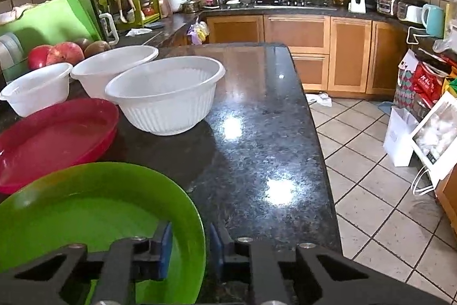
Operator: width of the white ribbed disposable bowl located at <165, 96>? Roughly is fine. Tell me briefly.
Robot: 9 centimeters
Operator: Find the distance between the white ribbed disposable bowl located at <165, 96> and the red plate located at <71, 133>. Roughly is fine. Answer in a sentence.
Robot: It's about 16 centimeters.
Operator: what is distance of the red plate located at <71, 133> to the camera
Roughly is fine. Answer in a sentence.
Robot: It's roughly 34 centimeters from the lens.
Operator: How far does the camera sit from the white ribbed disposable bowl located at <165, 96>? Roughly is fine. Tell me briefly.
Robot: Depth: 24 centimeters.
